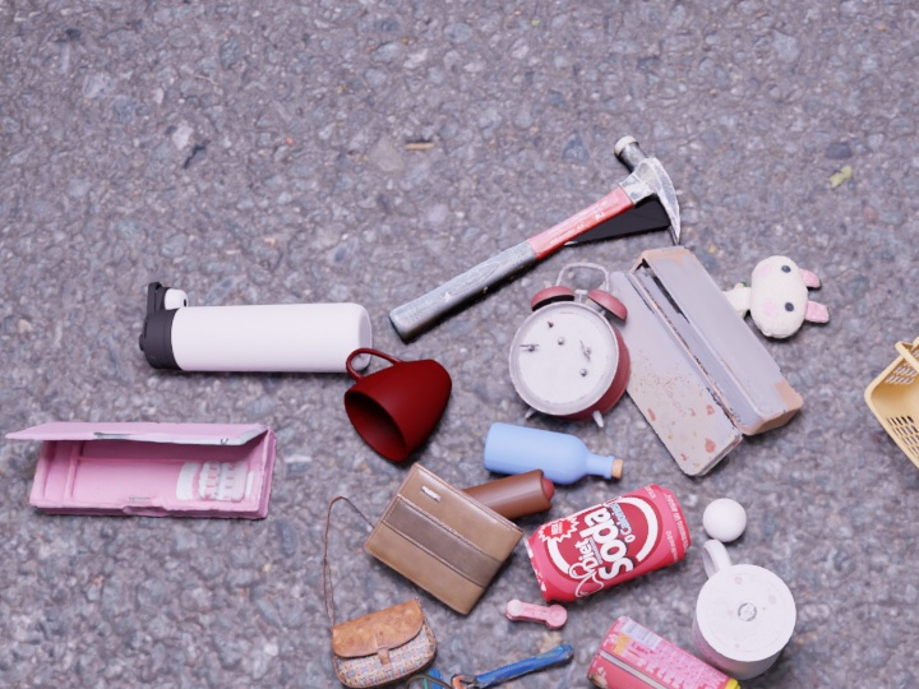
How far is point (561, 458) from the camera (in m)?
1.098
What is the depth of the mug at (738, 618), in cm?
103.8
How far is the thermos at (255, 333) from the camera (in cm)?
118.5
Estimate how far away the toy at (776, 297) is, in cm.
116.8
